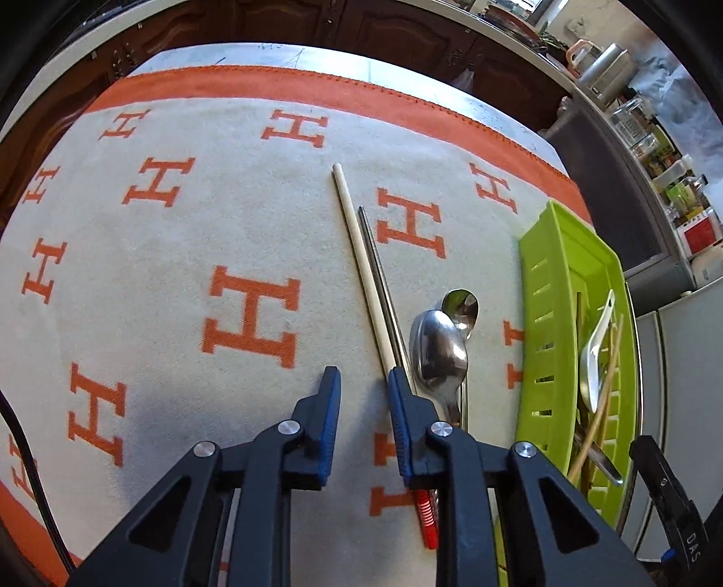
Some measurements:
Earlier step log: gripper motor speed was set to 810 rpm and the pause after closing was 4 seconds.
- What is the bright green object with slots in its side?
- It is a plastic basket holding utensils.
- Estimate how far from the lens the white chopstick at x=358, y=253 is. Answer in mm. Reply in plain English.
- Close to 151 mm.
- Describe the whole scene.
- A dark two-fingered gripper is over a table covered with a white cloth that has orange H shapes and an orange border. Chopsticks and metal spoons lie on the cloth, with a green basket of utensils to their right. Brown wooden cabinets and a cluttered kitchen counter are in the background.
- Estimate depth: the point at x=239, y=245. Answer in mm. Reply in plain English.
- 137 mm, roughly.
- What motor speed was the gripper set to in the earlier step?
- 810 rpm
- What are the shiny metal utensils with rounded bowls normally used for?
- Spoons are normally used for scooping, stirring and eating food.
